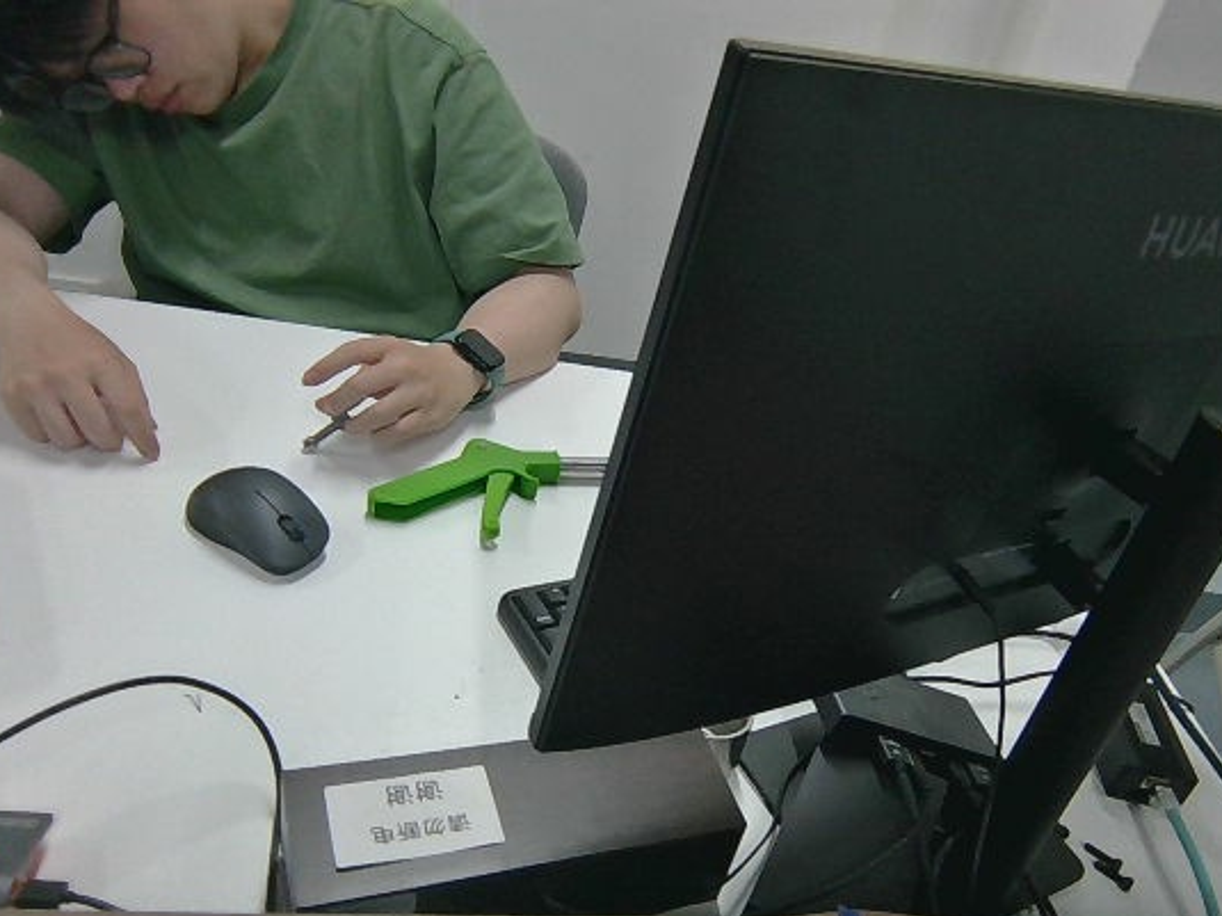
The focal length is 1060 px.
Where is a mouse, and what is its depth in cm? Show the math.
Position in the image: (252, 512)
Opposite edges: (202, 483), (323, 550)
Size in the image = sqrt((323 - 202)^2 + (550 - 483)^2) = 138 px
Real size: about 9.7 cm
Distance = focal length * real size / size in the image = 1060 * 9.7 / 138 = 74.5 cm
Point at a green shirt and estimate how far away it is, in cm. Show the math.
Position in the image: (368, 188)
Opposite edges: (127, 262), (515, 108)
Size in the image = sqrt((515 - 127)^2 + (262 - 108)^2) = 417 px
Real size: about 42.9 cm
Distance = focal length * real size / size in the image = 1060 * 42.9 / 417 = 109.1 cm
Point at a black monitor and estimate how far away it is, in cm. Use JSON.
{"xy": [962, 302], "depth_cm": 40.0}
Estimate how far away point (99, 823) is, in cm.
54.8
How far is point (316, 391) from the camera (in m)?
0.91
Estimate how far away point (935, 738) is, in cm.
67.7
